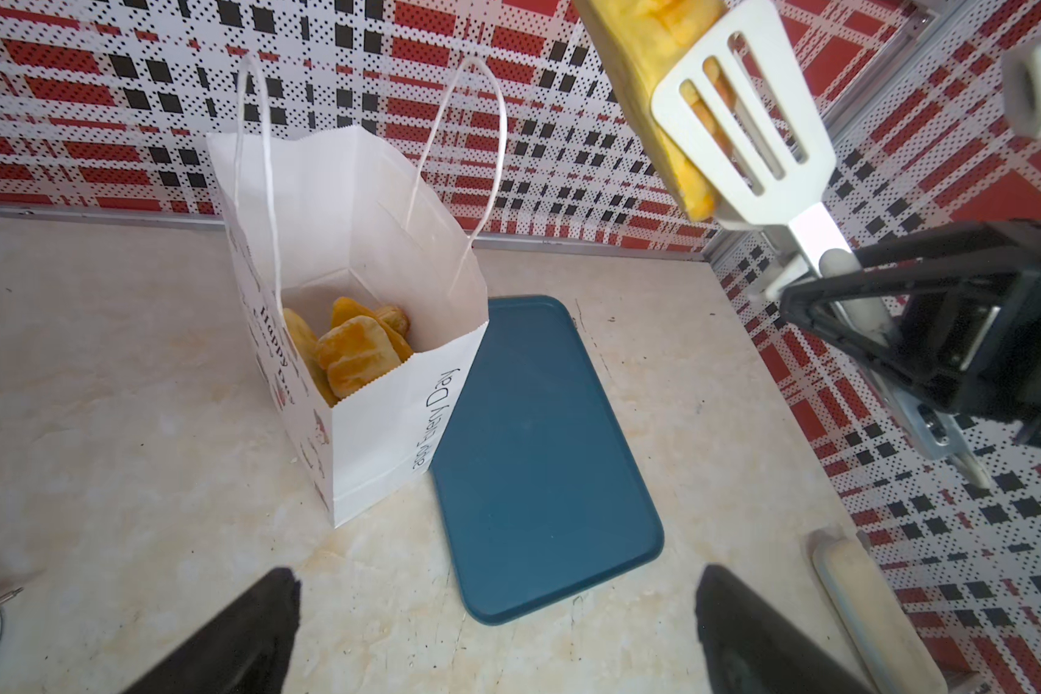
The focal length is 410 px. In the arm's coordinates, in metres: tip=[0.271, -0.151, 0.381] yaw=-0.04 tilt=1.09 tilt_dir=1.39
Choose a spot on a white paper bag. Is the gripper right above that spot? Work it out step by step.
White paper bag: at (336, 220)
Spot straight below the gripper: (391, 646)
Offset right in the image ≈ -0.107 m
Offset up in the image ≈ 0.311 m
Image right, in the arm's axes = (cos(yaw), sin(yaw)) = (cos(-0.04), sin(-0.04)) = (0.999, -0.040)
Image up, in the arm's axes = (-sin(yaw), cos(yaw)) = (0.040, 0.999)
Move = offset right * image right + offset up * image up = -0.107 * (0.999, -0.040) + 0.311 * (0.040, 0.999) = (-0.094, 0.315) m
New position = tip + move = (0.271, -0.151) + (-0.094, 0.315) = (0.177, 0.164) m
Length of the move = sqrt((-0.094)^2 + 0.315^2) = 0.329 m
Lined up (within 0.02 m)? 0.329 >= 0.02, so no
